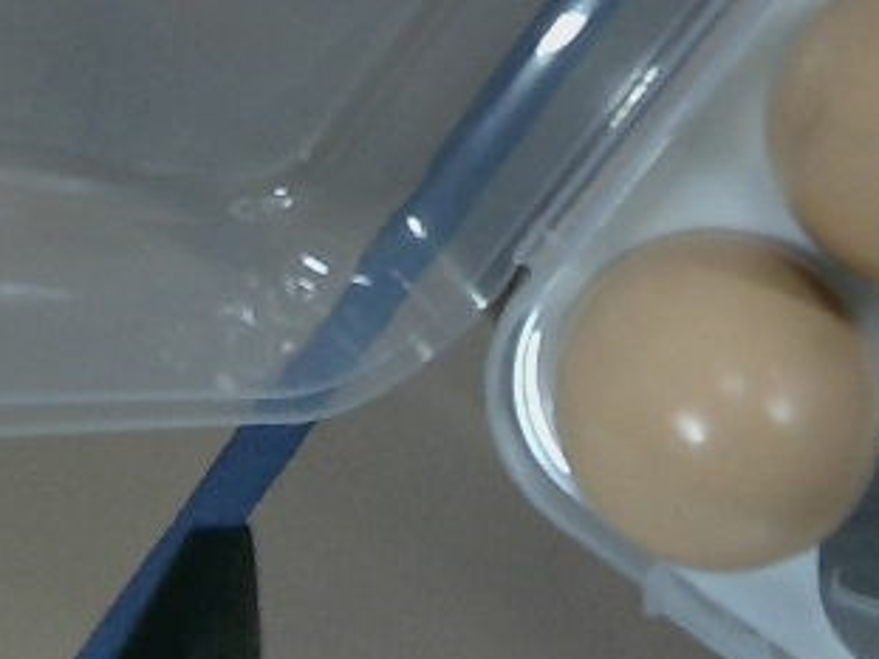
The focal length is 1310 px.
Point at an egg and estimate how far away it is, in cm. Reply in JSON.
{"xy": [716, 377], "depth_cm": 15.1}
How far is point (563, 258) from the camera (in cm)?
17.5
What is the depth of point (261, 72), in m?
0.201
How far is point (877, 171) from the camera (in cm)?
14.6
